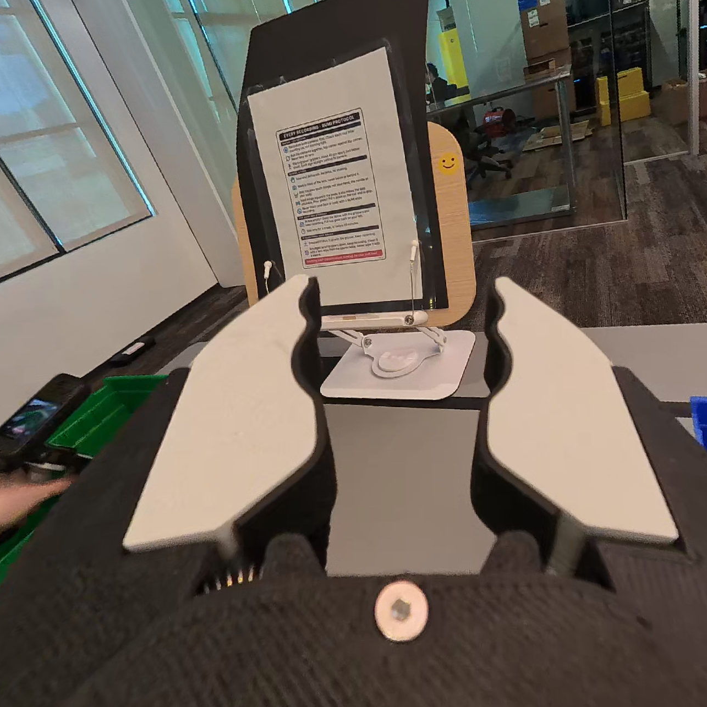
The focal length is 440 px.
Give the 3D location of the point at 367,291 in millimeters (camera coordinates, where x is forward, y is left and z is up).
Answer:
(556, -24, 84)

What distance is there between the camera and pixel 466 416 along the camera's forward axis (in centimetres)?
55.6

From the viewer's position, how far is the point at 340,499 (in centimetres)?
52.7

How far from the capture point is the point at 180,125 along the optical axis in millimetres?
3162

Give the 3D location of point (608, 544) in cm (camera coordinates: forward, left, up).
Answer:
(6.0, -3.6, -2.6)

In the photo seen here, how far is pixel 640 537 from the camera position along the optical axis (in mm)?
60

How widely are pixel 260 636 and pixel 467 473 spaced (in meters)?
0.47

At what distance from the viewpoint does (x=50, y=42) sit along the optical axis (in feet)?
9.60

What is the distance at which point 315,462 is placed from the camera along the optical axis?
0.249ft

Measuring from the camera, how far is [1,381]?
276.1cm

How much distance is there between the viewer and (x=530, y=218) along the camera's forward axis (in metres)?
2.89

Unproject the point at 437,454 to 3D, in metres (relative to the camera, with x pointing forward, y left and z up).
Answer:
(0.525, -0.105, -0.112)

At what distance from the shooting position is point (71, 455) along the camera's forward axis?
0.61 meters
